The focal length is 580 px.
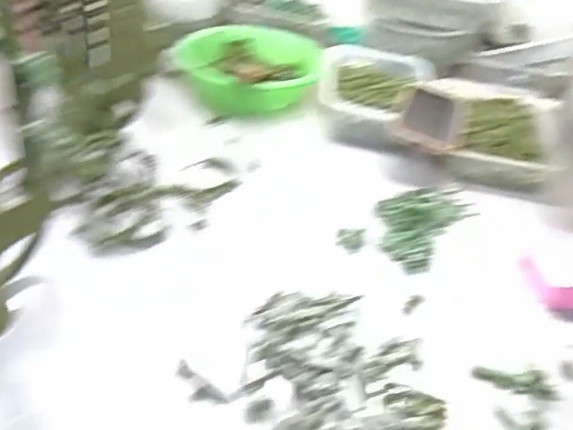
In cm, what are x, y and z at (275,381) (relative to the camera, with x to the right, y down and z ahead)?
(-0.8, 12.7, 44.5)

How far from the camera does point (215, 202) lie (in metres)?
0.617

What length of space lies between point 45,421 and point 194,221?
0.240 m

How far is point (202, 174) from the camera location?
2.139 ft

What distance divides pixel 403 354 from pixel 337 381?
0.225 feet

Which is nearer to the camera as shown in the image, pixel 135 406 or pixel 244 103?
pixel 135 406

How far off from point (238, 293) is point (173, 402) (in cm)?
12.3

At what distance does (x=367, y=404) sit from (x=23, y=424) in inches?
9.59

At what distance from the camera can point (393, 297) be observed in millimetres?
536

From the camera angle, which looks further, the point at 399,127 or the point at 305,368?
the point at 399,127

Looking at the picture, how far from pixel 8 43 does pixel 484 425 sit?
0.453 meters

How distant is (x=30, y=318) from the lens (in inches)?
18.80

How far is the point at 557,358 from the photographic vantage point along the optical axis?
49.3cm

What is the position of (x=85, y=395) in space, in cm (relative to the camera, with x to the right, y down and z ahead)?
(-14.4, 12.9, 41.8)

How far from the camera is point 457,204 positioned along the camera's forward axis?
2.198 feet

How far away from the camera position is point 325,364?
1.501 ft

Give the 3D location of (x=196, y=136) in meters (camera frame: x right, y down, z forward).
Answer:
(-0.108, -0.094, 0.701)

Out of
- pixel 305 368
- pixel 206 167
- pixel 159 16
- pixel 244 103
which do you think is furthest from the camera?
pixel 159 16

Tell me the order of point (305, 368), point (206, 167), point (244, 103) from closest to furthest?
point (305, 368), point (206, 167), point (244, 103)

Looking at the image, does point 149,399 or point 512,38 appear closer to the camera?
point 149,399

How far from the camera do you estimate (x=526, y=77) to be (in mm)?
919

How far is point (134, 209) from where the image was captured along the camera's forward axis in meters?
0.580

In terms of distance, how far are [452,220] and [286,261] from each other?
8.18 inches
